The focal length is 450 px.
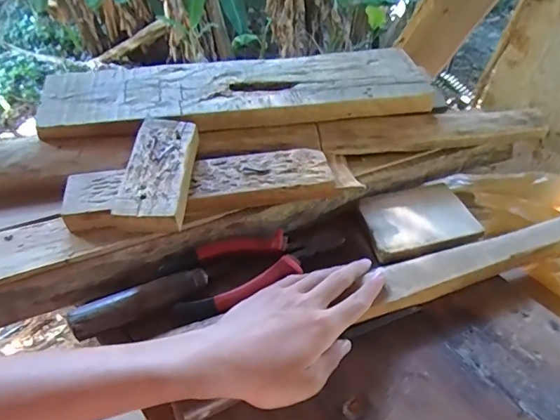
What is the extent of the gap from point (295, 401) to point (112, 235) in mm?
235

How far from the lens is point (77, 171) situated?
480mm

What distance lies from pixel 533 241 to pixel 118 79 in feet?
1.66

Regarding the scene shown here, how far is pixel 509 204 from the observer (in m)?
0.62

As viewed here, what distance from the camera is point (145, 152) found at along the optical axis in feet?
1.47

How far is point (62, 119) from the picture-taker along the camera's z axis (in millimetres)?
497

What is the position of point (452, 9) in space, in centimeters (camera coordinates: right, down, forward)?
(28.0, -32.6, 72.5)

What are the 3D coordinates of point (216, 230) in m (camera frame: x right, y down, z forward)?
(-0.066, 0.021, 0.462)

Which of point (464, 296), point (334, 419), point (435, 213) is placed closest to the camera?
point (334, 419)

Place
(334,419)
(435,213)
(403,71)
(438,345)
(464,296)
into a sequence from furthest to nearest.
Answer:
(403,71) > (435,213) > (464,296) > (438,345) > (334,419)

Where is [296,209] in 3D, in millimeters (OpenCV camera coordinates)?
(19, 0, 489)

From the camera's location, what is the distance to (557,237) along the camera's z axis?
0.46 meters

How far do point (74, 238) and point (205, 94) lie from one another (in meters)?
0.21

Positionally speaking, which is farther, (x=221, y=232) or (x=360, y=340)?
(x=221, y=232)

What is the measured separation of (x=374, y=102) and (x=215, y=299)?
294 mm

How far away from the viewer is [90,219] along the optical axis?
43.9 cm

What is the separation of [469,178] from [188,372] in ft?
1.64

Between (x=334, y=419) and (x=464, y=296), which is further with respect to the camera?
(x=464, y=296)

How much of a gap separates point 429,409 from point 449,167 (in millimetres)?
299

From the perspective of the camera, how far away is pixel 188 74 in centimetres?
55.6

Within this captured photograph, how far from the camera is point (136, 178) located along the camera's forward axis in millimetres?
427

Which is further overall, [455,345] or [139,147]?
[139,147]

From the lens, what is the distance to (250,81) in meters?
0.54
